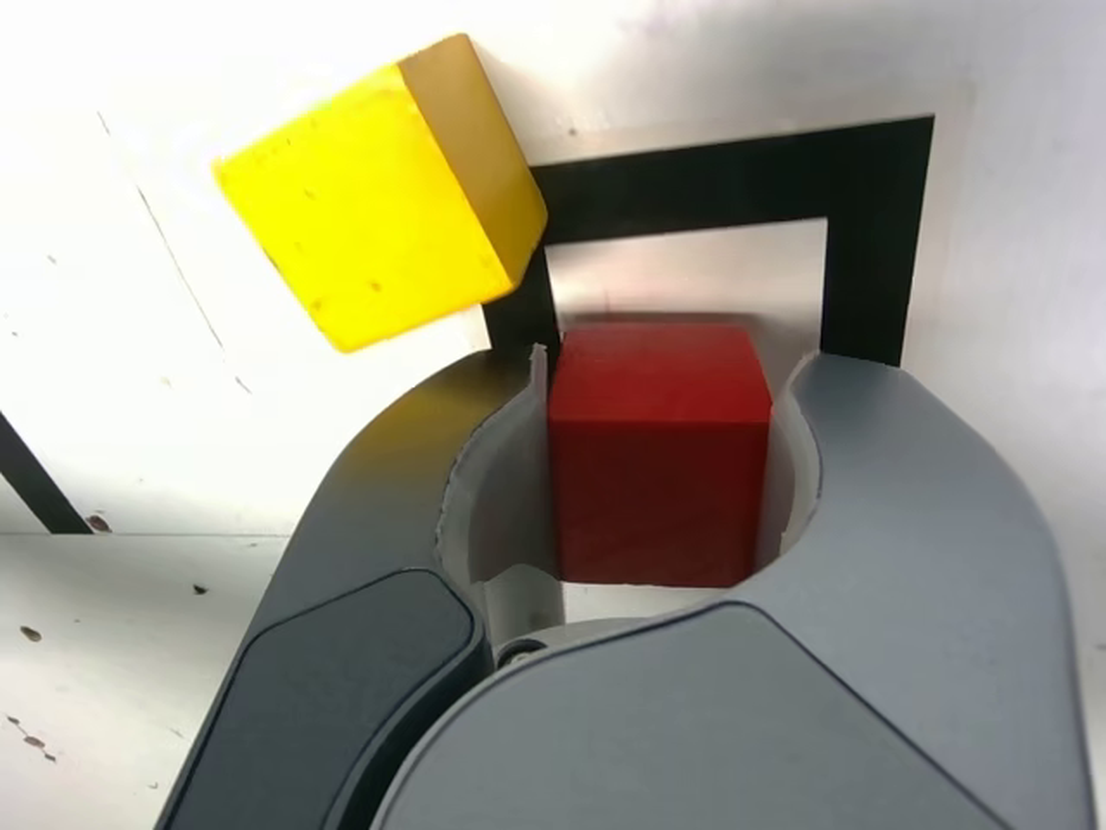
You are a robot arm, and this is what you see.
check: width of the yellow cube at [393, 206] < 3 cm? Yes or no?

no

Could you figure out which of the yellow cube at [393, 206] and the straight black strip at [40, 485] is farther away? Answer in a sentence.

Checking the yellow cube at [393, 206] against the straight black strip at [40, 485], the farther from the camera turns out to be the straight black strip.

